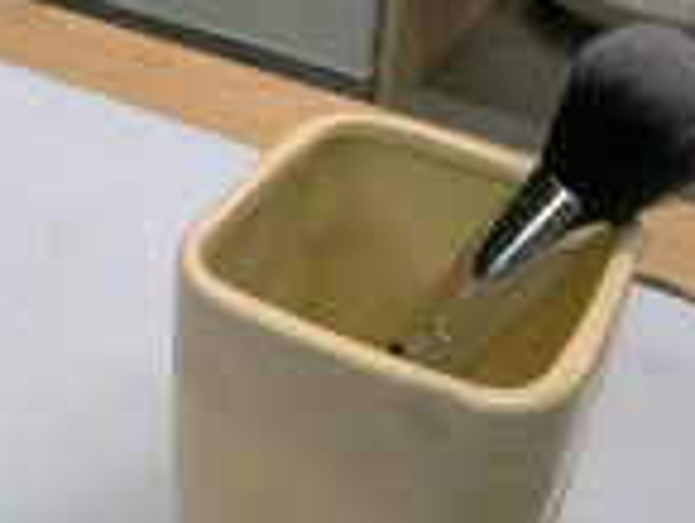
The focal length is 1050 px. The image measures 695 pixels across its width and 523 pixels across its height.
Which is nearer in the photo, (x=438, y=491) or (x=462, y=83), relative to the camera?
(x=438, y=491)

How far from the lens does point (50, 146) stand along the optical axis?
1.409 ft

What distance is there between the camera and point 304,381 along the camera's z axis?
19.6 centimetres

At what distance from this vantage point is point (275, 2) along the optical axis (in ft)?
5.38

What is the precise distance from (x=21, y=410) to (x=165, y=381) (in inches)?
1.80

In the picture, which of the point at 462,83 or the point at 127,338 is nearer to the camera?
the point at 127,338

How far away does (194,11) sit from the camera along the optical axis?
1.72 meters

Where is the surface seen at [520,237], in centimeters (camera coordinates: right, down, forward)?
(3.5, -0.5, 22.5)

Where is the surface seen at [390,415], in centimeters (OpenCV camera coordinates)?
(0.7, 2.7, 19.1)

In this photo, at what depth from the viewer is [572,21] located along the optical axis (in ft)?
6.68

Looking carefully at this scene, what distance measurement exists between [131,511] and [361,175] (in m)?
0.12

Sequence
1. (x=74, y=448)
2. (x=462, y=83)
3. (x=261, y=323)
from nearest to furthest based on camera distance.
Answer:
1. (x=261, y=323)
2. (x=74, y=448)
3. (x=462, y=83)

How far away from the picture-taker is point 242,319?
0.20 metres

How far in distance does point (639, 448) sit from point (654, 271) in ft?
0.40

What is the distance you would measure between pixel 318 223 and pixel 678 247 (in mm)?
232

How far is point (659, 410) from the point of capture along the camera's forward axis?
0.34m

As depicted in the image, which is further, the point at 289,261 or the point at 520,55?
the point at 520,55

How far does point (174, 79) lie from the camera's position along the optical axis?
52.1cm

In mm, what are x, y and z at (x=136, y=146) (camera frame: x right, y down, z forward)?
(-90, -49, 436)

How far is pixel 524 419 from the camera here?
18.6cm

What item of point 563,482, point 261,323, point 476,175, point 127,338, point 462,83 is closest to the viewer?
point 261,323

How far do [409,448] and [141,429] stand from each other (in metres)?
0.14

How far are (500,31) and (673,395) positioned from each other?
1707 mm
